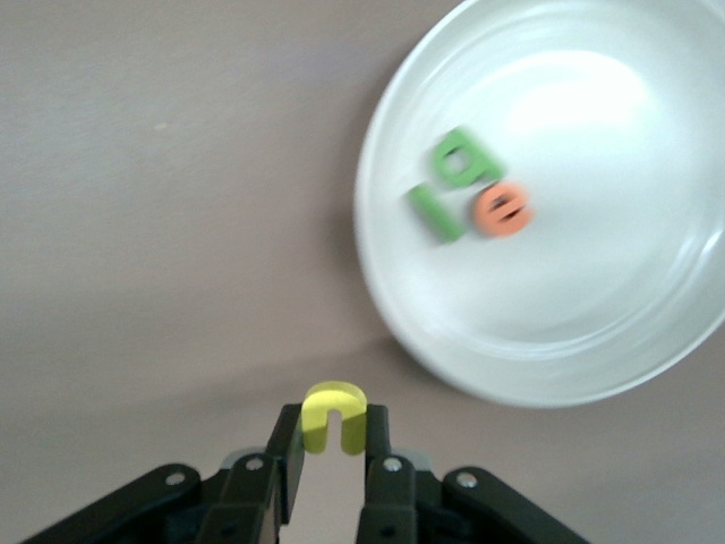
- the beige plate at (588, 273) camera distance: 22.6 centimetres.
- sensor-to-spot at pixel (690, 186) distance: 21.6 centimetres.
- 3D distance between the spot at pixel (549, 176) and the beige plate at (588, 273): 5.6 centimetres.
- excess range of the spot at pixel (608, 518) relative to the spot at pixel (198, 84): 6.8 centimetres.
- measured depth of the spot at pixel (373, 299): 22.5 centimetres.
